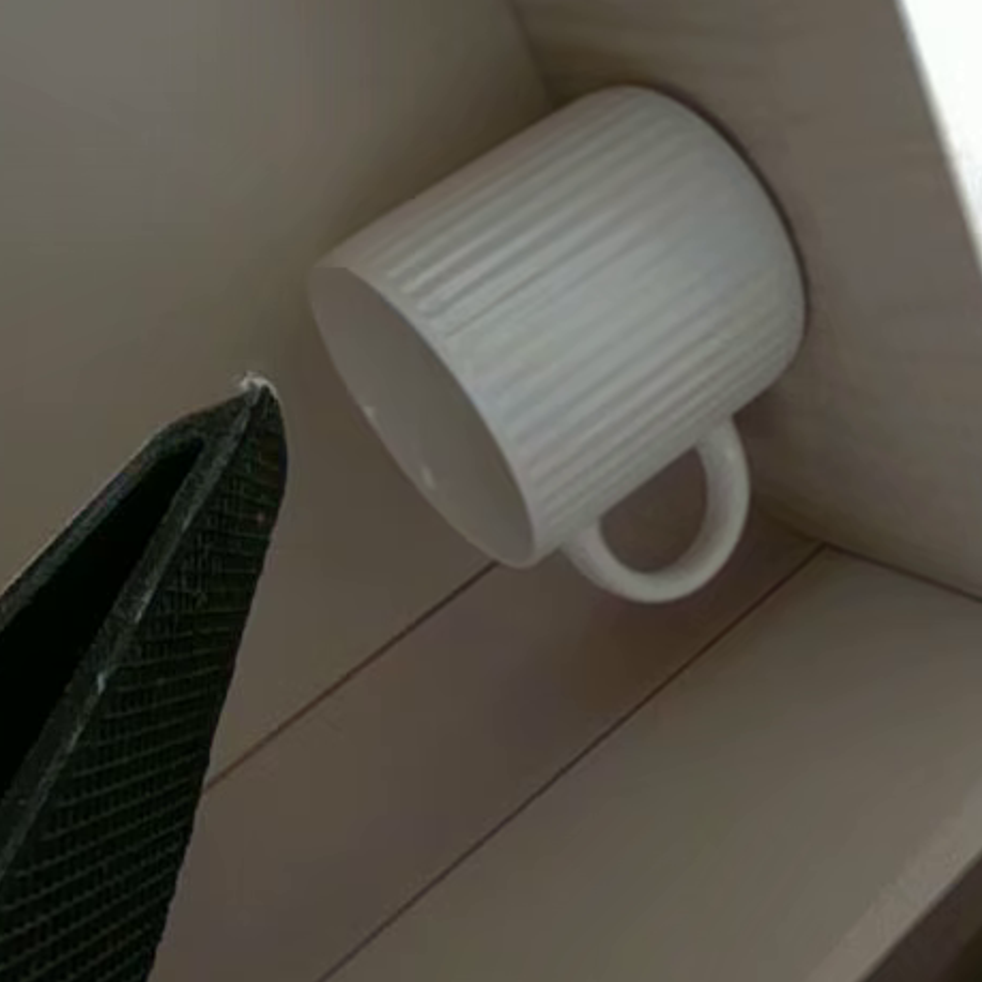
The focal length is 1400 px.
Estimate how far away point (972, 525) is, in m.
0.372
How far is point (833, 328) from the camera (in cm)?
36.5
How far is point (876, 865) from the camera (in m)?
0.327
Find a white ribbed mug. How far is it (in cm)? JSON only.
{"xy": [561, 332], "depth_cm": 32.0}
